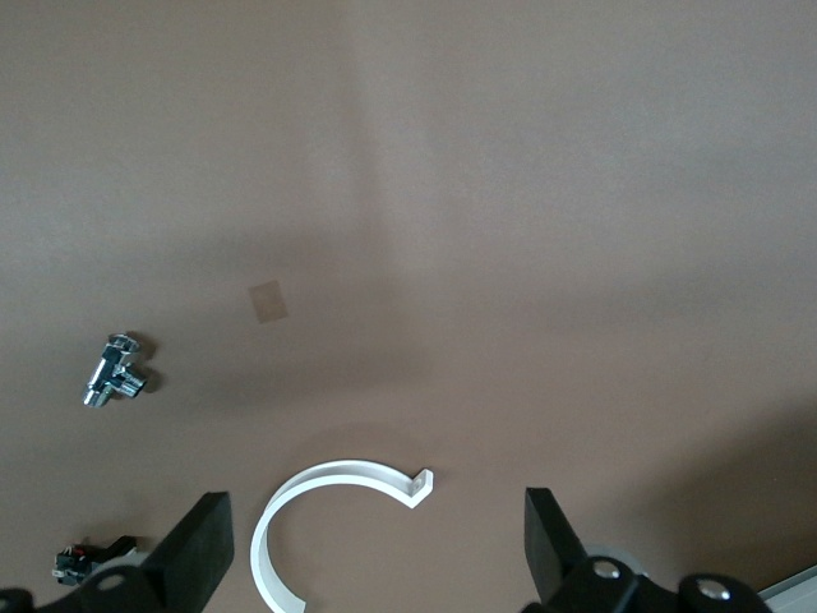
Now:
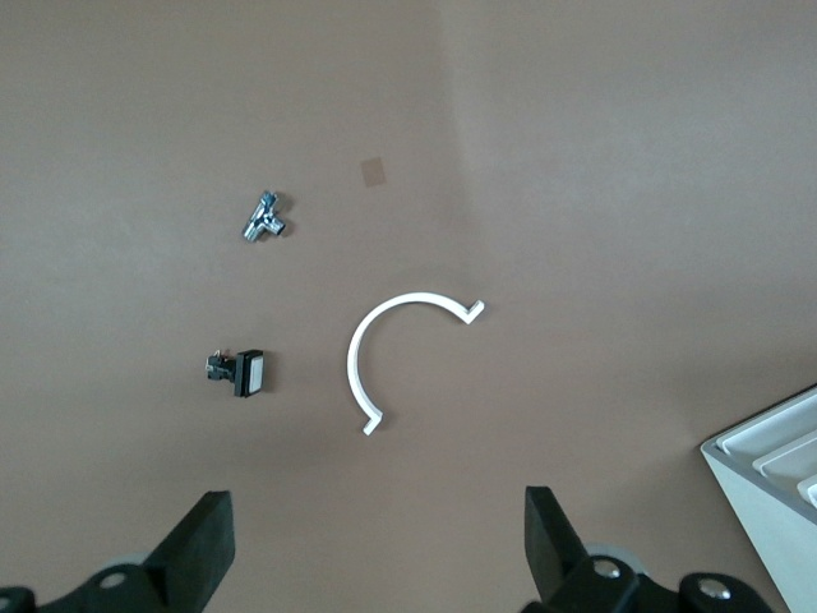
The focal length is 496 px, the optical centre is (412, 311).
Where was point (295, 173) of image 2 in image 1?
[153, 305]
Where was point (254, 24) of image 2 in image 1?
[60, 80]
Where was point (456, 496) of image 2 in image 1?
out of view
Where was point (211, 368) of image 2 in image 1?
[60, 573]
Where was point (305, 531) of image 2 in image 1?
out of view
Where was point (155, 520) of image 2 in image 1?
out of view
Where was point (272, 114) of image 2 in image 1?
[108, 220]
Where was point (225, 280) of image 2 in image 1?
[70, 451]
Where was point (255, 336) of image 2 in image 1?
[124, 519]
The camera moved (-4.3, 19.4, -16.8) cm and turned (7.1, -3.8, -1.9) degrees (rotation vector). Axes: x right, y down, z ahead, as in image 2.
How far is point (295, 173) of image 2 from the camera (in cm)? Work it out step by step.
Match in image 1: (153, 305)
Lens distortion: small
Without the rotation = (153, 305) rotated by (-7.1, 3.8, 1.9) degrees = (192, 358)
Shift in y = 358 - 173 = 185 px
Pixels from centre = 358 - 311 = 47 px
Depth = (focal length * move down - pixels from centre * move ahead) / shift = (496 * 19.4 - 47 * (-16.8)) / 185 = (9622.4 - (-789.6)) / 185 = 10412 / 185 = 56.3 cm
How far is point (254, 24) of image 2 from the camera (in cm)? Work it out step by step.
Match in image 1: (60, 80)
Lens distortion: small
Without the rotation = (60, 80) rotated by (-7.1, 3.8, 1.9) degrees = (128, 149)
Shift in x = 128 - 254 = -126 px
Pixels from centre = 128 - 412 = -284 px
Depth = (focal length * move right - pixels from centre * move ahead) / shift = (496 * (-4.3) - (-284) * (-16.8)) / (-126) = (-2132.8 - 4771.2) / (-126) = -6904 / (-126) = 54.8 cm
